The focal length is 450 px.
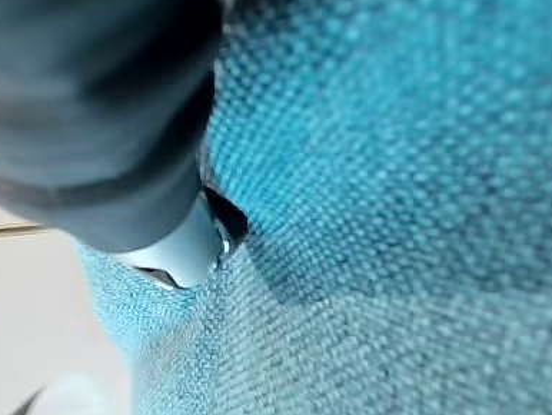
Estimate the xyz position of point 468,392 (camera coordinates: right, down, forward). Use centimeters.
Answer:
(3.4, 3.3, 8.5)

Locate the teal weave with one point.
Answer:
(445, 238)

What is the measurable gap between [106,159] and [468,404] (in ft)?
0.247

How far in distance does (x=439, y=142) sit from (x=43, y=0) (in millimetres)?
58

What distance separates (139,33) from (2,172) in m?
0.035

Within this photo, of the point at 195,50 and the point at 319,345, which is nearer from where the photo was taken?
the point at 195,50

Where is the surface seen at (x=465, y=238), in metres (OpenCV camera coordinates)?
(0.031, 0.005, 0.081)

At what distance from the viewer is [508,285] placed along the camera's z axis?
0.081 meters

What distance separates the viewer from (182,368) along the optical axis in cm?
12.0

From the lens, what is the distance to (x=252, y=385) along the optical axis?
9.9 cm

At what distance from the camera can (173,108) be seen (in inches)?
2.48

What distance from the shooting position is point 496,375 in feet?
0.269

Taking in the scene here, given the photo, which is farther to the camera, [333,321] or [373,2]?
[333,321]

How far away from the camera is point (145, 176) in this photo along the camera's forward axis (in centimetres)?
7.1

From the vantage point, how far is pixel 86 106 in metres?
0.067

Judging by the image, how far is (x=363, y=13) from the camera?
2.79 inches

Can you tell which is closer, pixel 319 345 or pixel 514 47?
pixel 514 47
